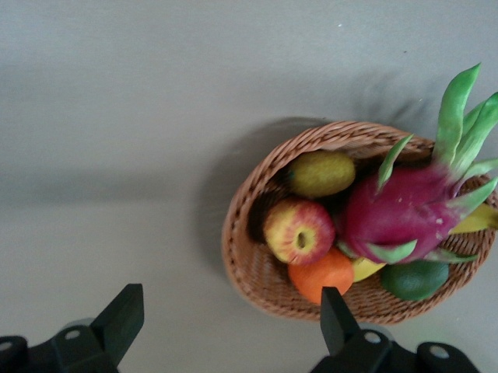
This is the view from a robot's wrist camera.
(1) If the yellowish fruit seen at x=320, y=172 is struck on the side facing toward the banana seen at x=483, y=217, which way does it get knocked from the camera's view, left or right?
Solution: left
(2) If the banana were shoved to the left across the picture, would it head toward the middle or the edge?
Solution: the middle
